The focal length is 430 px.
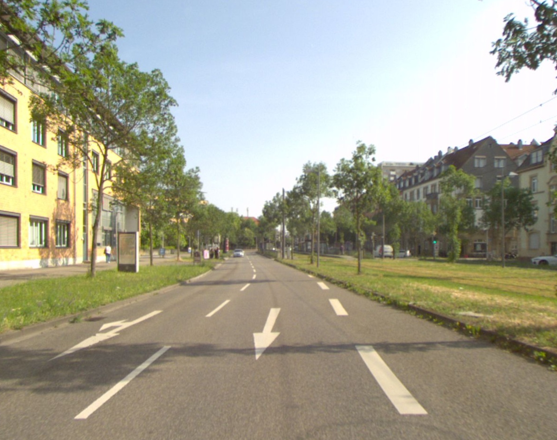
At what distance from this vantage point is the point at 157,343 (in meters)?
7.48

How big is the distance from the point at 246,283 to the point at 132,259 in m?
8.30

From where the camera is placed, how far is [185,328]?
8910 mm

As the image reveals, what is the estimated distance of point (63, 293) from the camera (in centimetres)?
1391

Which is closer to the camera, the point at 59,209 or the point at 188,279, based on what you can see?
the point at 188,279

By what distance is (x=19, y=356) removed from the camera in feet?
22.2

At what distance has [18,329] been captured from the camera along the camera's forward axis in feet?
26.2

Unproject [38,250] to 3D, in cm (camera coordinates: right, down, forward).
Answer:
(-1538, 199, 2695)

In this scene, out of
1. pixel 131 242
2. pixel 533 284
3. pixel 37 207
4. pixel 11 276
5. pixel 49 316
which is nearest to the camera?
pixel 49 316

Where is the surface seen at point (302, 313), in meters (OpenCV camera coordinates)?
(0.58, 2.37, 10.65)

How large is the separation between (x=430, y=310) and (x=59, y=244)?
2883 cm

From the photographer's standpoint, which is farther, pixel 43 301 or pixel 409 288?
pixel 409 288

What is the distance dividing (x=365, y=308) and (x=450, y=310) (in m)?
2.41

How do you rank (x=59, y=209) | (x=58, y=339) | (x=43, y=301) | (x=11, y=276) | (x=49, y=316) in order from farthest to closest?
(x=59, y=209)
(x=11, y=276)
(x=43, y=301)
(x=49, y=316)
(x=58, y=339)

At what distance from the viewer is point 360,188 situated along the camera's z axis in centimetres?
1920

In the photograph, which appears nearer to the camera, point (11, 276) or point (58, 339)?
point (58, 339)

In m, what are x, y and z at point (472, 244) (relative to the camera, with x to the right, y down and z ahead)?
(32.91, 4.40, 73.83)

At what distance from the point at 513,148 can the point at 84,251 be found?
76.9 m

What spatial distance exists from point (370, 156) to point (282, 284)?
715 cm

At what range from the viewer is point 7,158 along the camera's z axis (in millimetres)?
24878

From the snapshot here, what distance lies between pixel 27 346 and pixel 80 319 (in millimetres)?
1699

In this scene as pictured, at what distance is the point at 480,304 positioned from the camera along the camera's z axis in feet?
36.2

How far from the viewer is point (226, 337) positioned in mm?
7901
